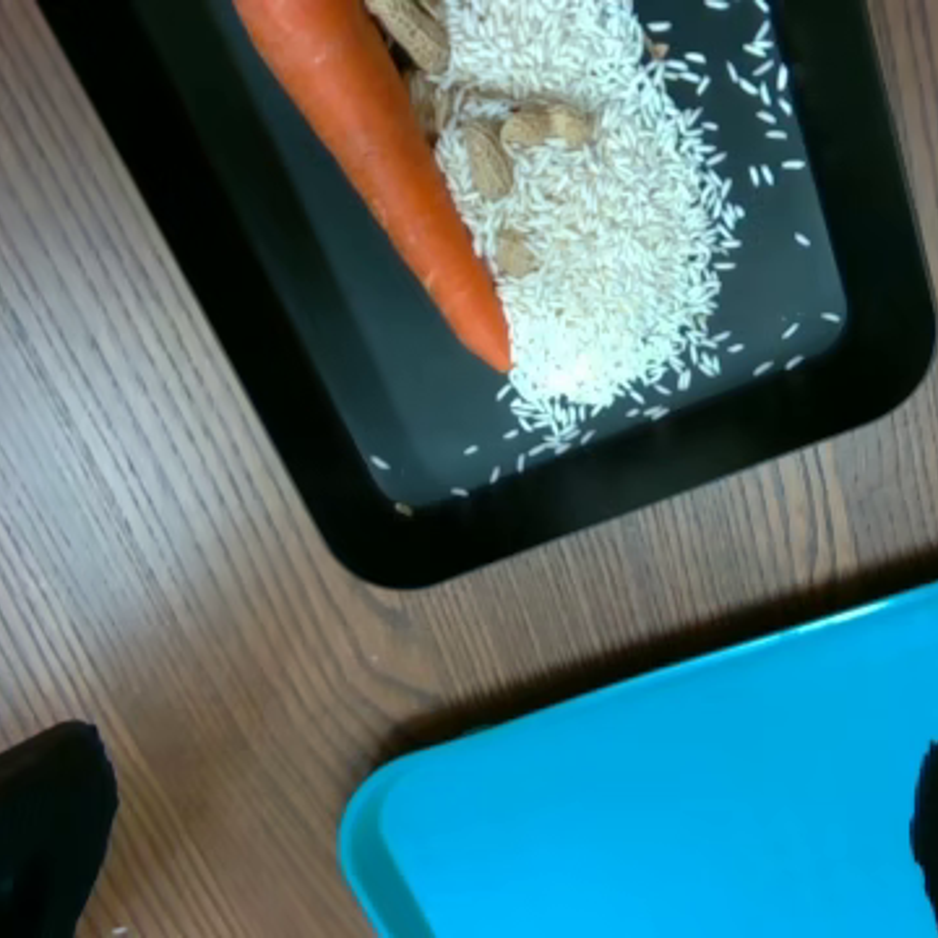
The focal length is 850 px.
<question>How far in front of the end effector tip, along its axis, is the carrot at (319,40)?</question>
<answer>17.1 cm.</answer>
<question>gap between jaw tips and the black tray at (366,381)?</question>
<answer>19.8 cm.</answer>
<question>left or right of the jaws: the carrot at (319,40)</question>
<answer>Left.</answer>
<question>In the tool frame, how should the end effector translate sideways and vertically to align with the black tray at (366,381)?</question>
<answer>Left by 4.9 cm / down by 2.3 cm.</answer>
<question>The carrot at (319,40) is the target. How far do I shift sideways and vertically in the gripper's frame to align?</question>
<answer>Left by 5.0 cm / up by 7.6 cm.</answer>
